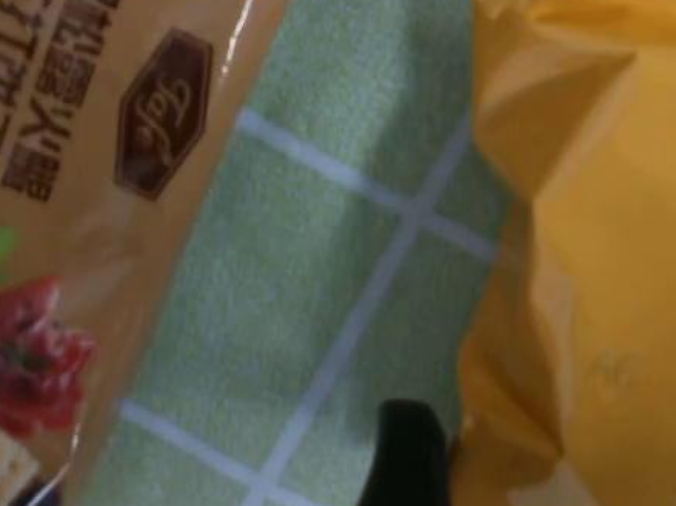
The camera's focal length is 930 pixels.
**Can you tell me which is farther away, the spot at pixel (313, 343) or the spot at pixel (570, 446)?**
The spot at pixel (313, 343).

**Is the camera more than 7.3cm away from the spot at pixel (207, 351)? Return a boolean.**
True

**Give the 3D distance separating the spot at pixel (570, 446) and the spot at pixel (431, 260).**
~3.5cm.

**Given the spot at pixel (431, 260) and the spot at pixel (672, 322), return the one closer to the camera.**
The spot at pixel (672, 322).

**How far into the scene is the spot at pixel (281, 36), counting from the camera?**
~13.6cm.

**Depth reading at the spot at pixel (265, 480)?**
~15.1cm.

